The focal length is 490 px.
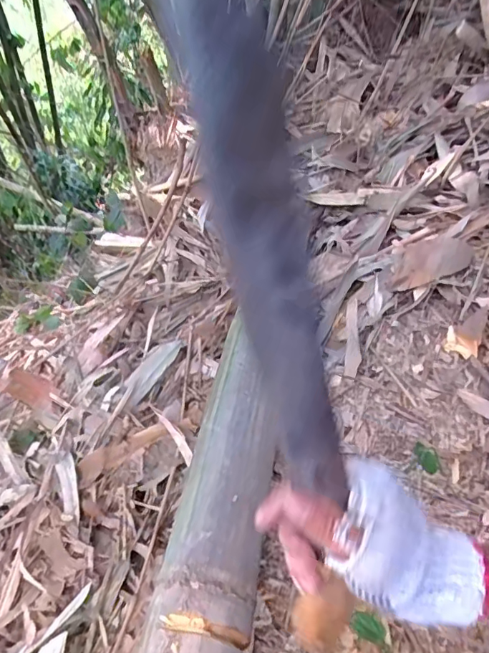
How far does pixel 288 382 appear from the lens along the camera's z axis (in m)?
0.26

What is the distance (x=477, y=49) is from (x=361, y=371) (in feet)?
3.59

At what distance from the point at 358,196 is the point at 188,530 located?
2.862 ft

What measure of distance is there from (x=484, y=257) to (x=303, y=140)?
78.9 centimetres

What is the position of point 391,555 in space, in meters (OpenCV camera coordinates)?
(0.082, 0.128, 0.289)

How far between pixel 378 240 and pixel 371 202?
13.4cm

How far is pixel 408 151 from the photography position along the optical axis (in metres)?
1.28

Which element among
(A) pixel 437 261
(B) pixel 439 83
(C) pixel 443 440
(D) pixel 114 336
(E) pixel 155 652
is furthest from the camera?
(B) pixel 439 83

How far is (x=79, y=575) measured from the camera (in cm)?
69.7

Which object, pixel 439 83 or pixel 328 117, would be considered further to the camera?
pixel 328 117

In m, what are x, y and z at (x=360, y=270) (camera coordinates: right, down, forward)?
(0.230, -0.112, 0.977)

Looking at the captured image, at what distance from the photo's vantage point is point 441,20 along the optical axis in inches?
66.84

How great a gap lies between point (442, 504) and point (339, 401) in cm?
20.9

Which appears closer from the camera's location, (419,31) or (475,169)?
(475,169)

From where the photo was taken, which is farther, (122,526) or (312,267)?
(312,267)

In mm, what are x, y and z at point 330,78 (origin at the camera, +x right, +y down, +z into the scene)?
(319, -920, 1767)

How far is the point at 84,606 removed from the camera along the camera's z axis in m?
0.67

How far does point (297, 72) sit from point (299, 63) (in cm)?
5.8

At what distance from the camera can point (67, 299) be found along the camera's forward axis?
1844 millimetres

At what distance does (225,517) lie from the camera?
56.5 centimetres

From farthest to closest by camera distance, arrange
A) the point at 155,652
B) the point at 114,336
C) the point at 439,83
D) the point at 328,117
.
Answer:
1. the point at 328,117
2. the point at 439,83
3. the point at 114,336
4. the point at 155,652

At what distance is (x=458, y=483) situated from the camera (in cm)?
66.0

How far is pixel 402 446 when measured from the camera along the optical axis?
0.73 meters
